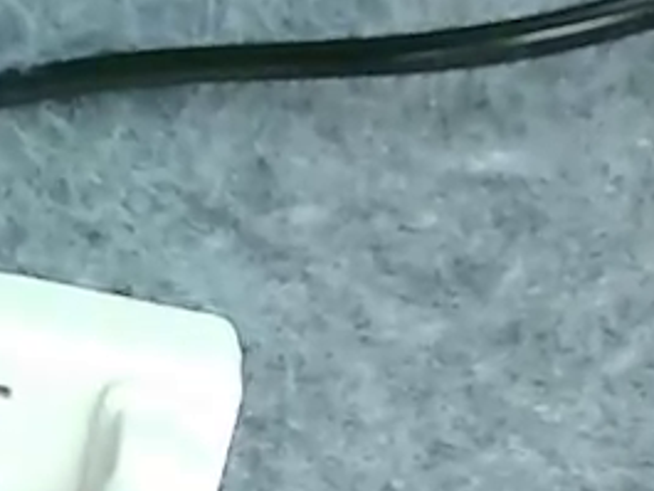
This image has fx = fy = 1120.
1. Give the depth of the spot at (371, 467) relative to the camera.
16.2 cm
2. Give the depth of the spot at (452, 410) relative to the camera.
15.9 cm
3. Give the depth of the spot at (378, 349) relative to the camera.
15.5 cm
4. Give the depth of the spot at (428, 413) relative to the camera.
15.9 cm
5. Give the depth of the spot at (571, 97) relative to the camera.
14.3 cm
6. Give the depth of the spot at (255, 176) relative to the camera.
14.4 cm
